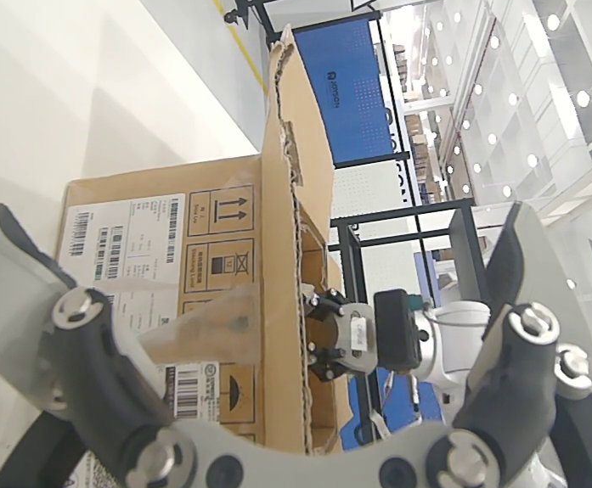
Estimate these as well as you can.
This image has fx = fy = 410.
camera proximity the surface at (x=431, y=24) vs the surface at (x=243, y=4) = The surface at (x=243, y=4)
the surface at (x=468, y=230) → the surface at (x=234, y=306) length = 0.9 meters
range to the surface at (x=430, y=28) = 4.8 meters
